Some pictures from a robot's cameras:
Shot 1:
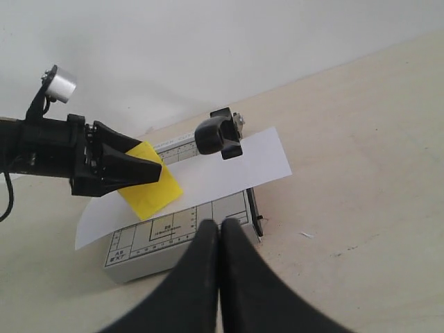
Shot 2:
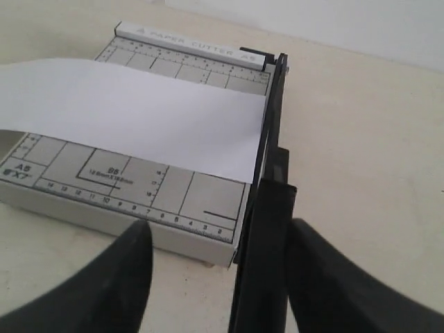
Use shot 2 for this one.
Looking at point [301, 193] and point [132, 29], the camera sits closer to point [301, 193].
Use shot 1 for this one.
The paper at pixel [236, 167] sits 44.2 cm from the camera.
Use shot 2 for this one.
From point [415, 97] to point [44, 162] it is 41.1 cm.
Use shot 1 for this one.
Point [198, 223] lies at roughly 38.6 cm from the camera.
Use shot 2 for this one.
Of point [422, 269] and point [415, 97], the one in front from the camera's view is point [422, 269].
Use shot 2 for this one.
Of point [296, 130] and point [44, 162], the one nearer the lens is point [44, 162].
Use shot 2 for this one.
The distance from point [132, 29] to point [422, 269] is 35.4 cm.
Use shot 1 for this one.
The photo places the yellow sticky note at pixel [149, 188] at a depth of 40.8 cm.
